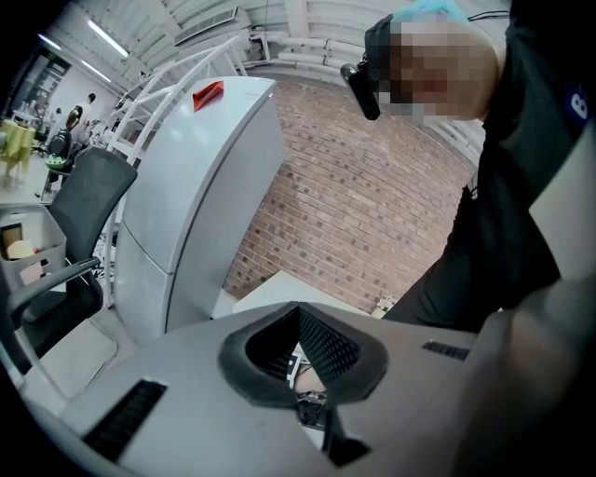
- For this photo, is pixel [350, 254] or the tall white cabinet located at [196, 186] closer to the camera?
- The tall white cabinet located at [196, 186], it seems.
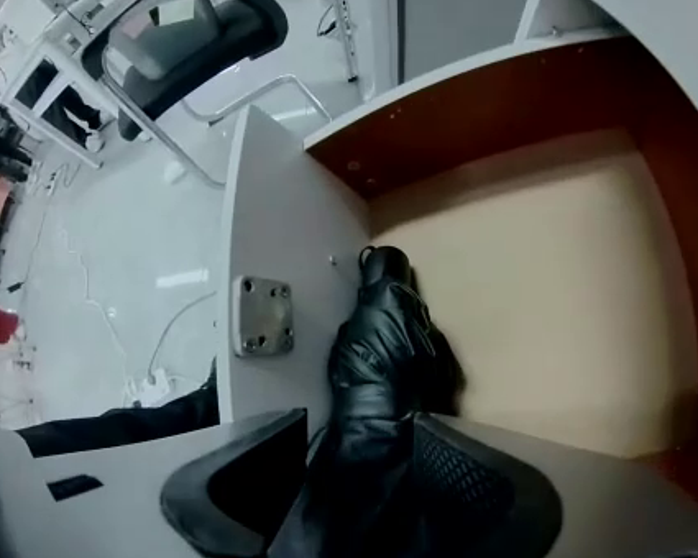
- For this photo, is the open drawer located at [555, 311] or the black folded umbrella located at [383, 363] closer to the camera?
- The black folded umbrella, it seems.
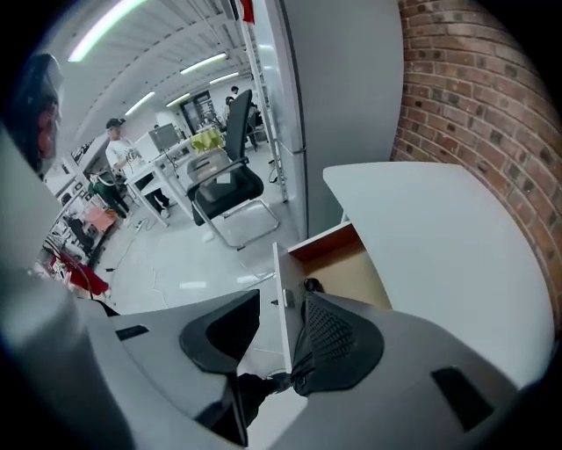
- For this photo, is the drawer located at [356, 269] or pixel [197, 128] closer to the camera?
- The drawer located at [356, 269], it seems.
